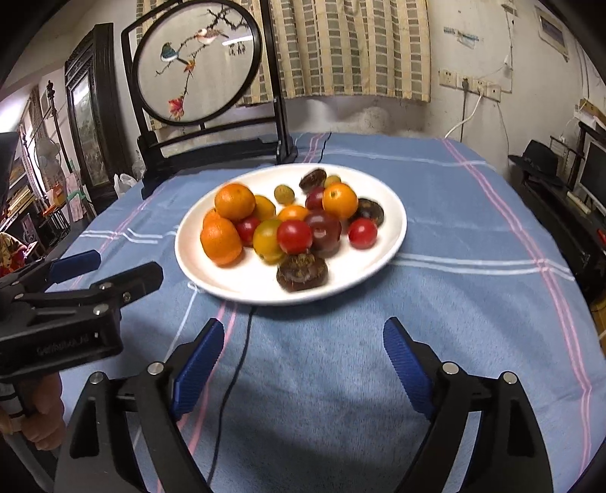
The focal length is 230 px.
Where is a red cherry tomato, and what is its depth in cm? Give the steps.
Pixel: (295, 237)
Edge pixels: (277, 237), (312, 237)
Size in pixels = 312 - 277 = 35 px
Real size ≈ 2.9 cm
Depth = focal length * real size / size in pixels = 230 * 2.9 / 35 = 19.1 cm
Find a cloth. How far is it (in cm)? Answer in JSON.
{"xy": [478, 283], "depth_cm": 18.0}
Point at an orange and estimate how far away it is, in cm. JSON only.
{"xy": [222, 245], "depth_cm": 20.8}
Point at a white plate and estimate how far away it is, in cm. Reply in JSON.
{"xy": [249, 283], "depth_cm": 21.1}
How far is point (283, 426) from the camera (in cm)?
12.2
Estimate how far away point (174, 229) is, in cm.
29.1
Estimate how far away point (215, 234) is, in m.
0.208
